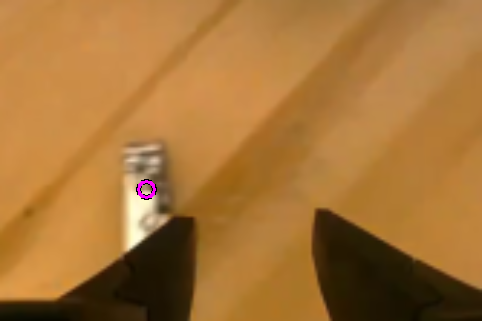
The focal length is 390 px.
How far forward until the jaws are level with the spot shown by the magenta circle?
5.4 centimetres
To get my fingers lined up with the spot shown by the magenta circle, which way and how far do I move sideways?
left 4.1 centimetres
